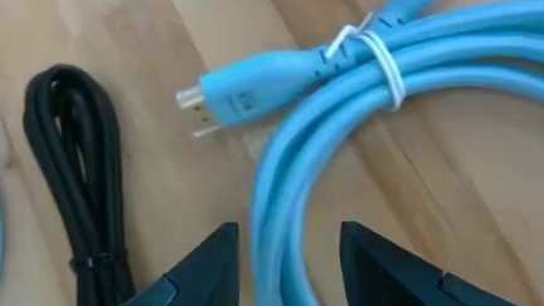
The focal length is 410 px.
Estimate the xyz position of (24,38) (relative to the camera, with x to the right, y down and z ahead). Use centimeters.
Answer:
(-10.2, -4.7, 16.7)

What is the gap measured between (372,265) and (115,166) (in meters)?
0.098

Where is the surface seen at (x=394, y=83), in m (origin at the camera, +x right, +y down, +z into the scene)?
(0.035, -0.020, 0.120)

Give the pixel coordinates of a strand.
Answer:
(287, 290)

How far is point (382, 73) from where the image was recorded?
0.121 m

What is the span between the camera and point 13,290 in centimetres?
16.2

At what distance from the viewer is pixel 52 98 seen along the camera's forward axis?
14.2cm

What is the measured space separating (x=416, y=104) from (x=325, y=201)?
0.042 meters

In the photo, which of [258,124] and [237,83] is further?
[258,124]

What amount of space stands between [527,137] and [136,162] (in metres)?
0.131

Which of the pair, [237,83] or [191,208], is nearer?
[237,83]

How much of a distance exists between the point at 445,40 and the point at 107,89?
0.392 ft

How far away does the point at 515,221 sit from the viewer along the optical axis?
0.405ft

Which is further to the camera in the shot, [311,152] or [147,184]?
[147,184]

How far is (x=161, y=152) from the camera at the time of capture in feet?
0.494

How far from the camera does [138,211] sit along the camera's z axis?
15.1cm

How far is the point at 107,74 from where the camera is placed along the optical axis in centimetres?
15.7

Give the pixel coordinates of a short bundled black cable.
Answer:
[87, 177]

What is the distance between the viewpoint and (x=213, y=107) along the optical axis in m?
0.127
